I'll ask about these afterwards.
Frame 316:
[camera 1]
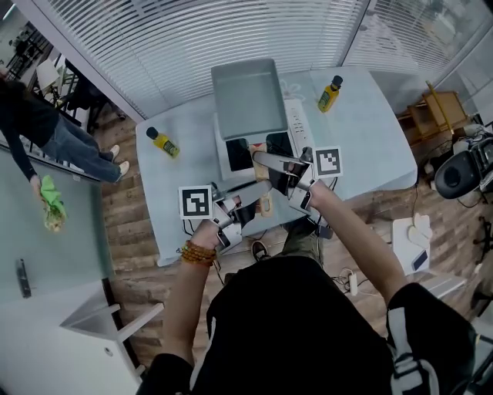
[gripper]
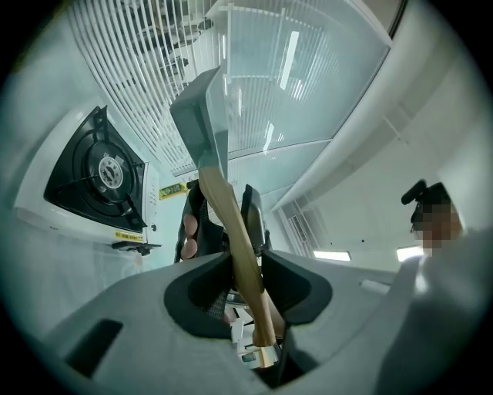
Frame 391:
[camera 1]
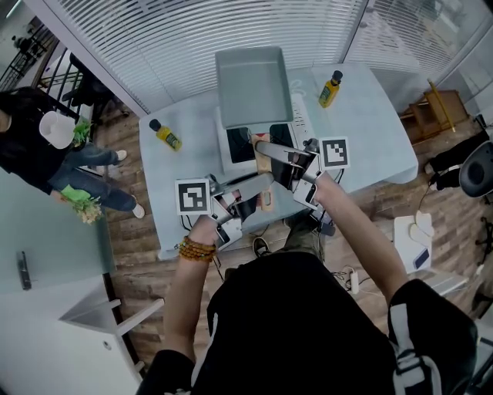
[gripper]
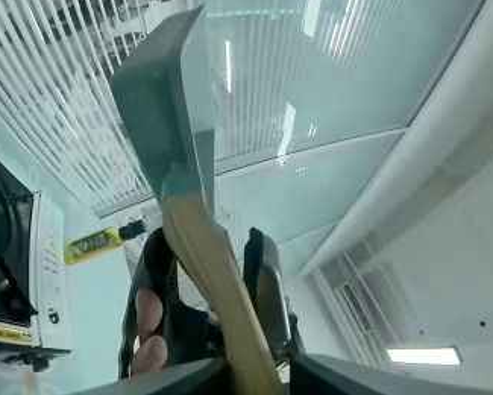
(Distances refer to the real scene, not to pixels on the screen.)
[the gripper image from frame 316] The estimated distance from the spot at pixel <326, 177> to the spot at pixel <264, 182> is 1.68 metres.
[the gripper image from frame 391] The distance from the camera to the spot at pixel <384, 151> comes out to 1.21 metres.
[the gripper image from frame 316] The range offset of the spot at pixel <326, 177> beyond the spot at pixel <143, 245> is 2.00 metres.
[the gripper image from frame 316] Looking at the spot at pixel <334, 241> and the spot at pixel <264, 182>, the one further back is the spot at pixel <334, 241>.
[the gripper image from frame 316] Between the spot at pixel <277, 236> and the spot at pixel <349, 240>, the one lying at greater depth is the spot at pixel <277, 236>.
